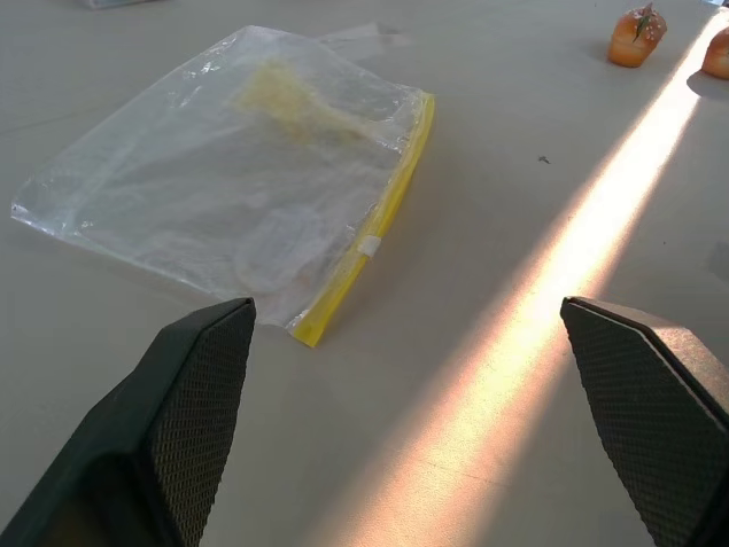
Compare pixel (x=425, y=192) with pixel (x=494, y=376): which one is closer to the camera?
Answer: Pixel (x=494, y=376)
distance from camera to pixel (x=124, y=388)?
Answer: 64 millimetres
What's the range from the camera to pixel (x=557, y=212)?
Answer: 236 millimetres
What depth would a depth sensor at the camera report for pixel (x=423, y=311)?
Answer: 178 millimetres
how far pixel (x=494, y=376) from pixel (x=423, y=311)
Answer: 36 millimetres
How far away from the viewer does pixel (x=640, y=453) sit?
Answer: 74 millimetres
